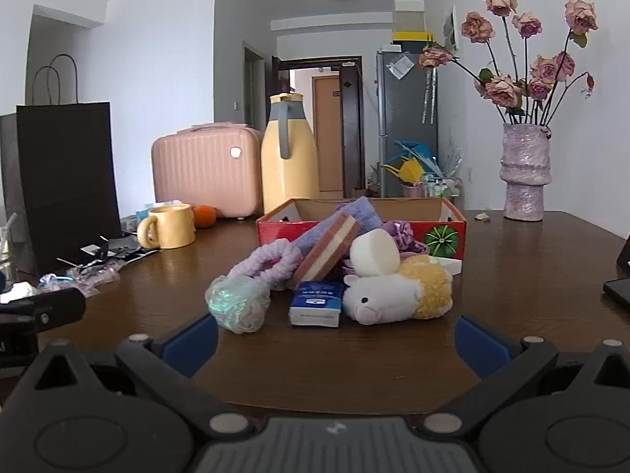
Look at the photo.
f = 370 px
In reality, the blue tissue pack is 54 millimeters wide.
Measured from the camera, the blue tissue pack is 381 millimeters away.
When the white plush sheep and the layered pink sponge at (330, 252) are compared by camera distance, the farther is the layered pink sponge.
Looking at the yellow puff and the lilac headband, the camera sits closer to the yellow puff.
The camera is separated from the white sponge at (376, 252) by 419 millimeters.
